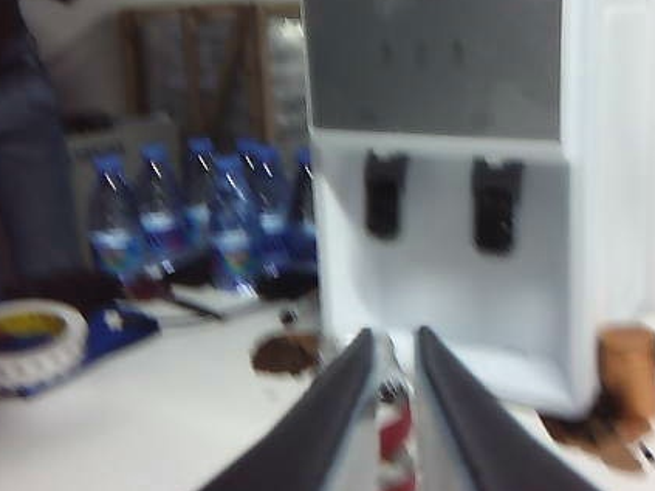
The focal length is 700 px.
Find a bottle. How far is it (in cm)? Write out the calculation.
Position in the image: (116, 243)
Endpoints: (96, 157), (126, 280)
Apparent span = sqrt((126 - 96)^2 + (280 - 157)^2) = 127 px
True span: about 16.4 cm
Distance = focal length * true span / apparent span = 700 * 16.4 / 127 = 90.4 cm
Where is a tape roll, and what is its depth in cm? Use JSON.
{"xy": [13, 347], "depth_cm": 69.1}
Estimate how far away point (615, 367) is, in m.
0.58
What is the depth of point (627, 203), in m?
0.67
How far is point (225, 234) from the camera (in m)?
0.88
